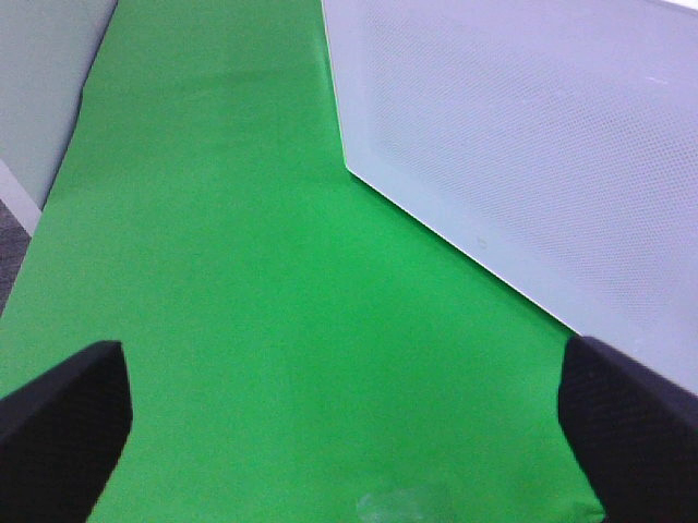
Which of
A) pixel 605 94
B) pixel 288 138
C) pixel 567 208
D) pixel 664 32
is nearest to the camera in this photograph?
pixel 664 32

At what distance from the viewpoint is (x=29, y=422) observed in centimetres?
8.5

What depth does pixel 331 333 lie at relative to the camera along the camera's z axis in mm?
430

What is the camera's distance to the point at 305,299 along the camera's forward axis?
0.456 meters

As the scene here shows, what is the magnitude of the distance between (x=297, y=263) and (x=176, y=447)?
17.7cm

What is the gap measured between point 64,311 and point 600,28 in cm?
46.6

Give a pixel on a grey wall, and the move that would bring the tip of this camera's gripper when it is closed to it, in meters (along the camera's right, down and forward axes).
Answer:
(44,76), offset (-0.365, -0.226, 0.534)

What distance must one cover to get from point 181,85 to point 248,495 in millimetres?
543

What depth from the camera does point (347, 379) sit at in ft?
1.316

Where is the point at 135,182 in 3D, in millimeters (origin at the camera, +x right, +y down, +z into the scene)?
(-232, -61, 596)

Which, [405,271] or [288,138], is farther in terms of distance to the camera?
[288,138]

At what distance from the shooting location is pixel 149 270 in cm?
50.4

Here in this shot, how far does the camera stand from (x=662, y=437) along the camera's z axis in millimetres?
87

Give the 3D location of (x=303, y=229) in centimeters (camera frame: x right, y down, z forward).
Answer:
(-4.1, -0.8, 51.1)

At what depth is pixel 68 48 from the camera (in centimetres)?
72.6

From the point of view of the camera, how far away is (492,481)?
13.44 inches

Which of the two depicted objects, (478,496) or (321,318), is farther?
(321,318)

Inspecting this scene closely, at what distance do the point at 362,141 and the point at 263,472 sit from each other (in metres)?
0.285
